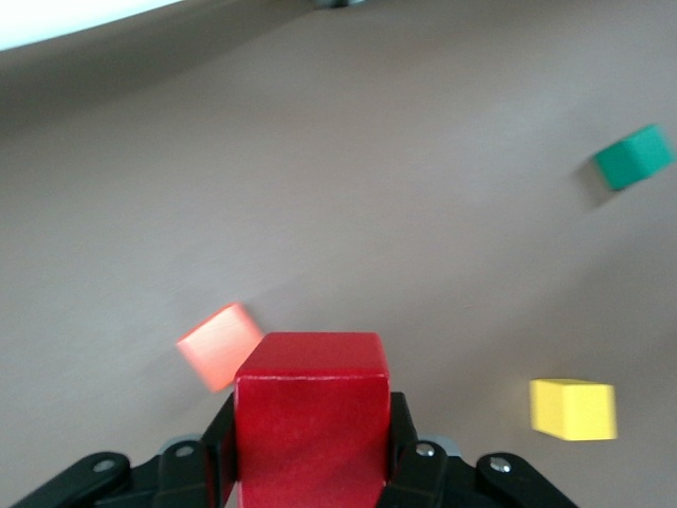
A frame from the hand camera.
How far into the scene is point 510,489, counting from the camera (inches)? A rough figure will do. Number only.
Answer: 4
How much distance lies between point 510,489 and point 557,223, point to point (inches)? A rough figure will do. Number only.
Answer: 17
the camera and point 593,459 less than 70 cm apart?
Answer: Yes
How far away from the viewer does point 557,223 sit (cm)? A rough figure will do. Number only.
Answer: 46
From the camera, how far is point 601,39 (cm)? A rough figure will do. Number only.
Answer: 53
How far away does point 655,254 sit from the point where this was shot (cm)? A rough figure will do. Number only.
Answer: 49
